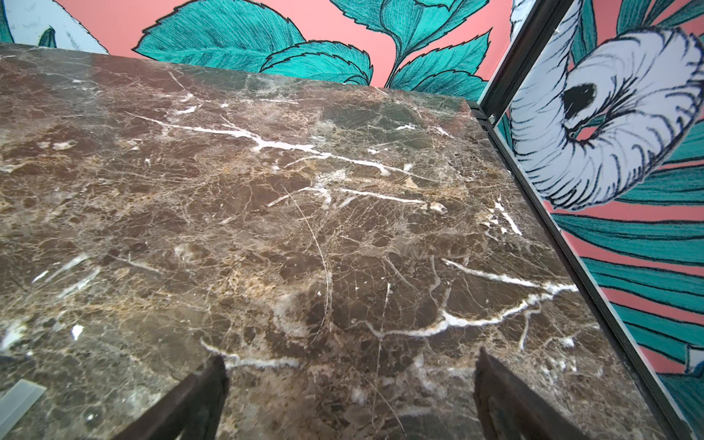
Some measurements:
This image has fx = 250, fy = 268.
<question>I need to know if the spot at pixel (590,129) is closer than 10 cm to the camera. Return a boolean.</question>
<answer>False</answer>
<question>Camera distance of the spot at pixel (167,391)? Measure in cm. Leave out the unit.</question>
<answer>13.5</answer>
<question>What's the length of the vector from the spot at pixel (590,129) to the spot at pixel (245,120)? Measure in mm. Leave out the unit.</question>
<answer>401</answer>
